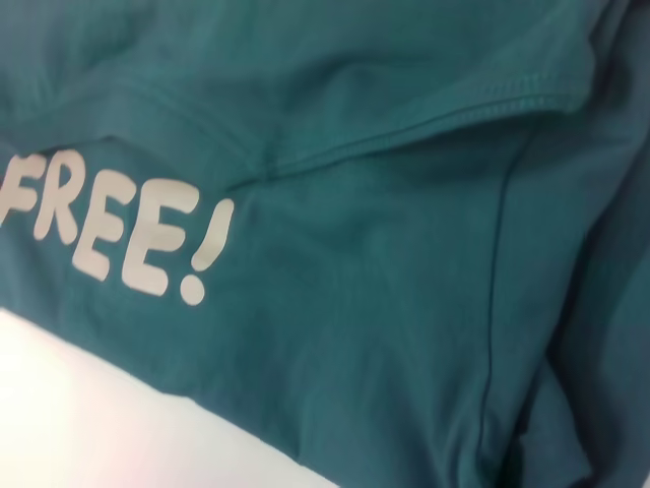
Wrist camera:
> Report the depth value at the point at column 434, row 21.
Roughly 9.1 inches.
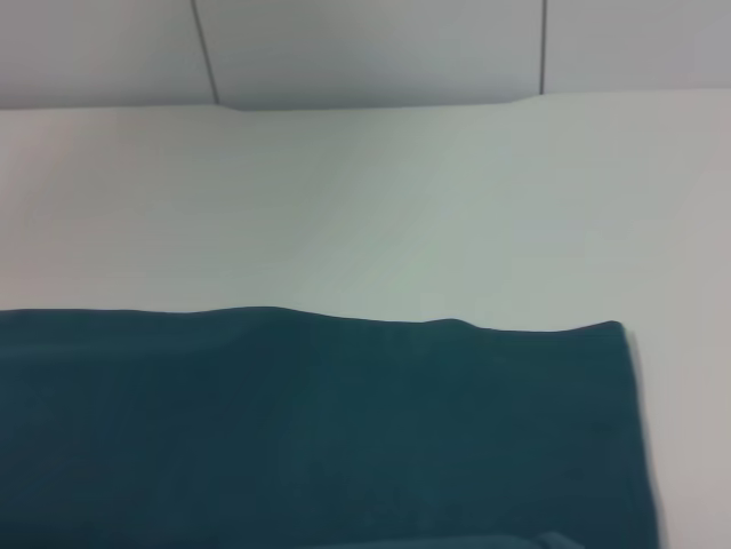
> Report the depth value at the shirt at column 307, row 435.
Roughly 16.0 inches.
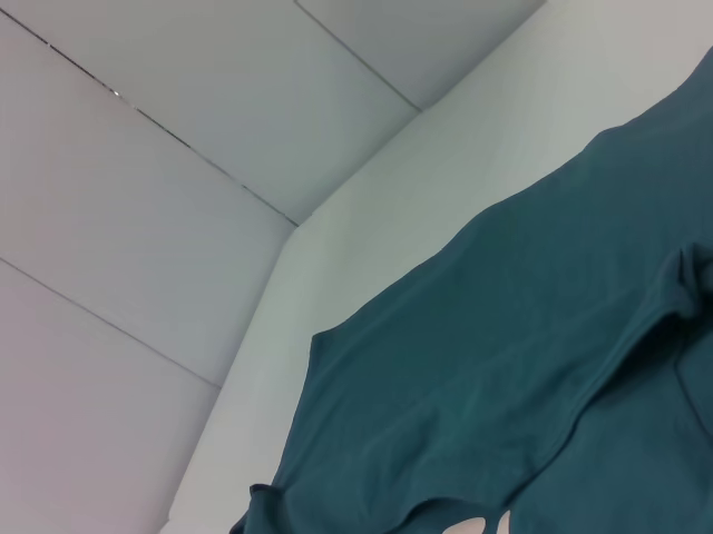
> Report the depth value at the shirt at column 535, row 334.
Roughly 18.9 inches.
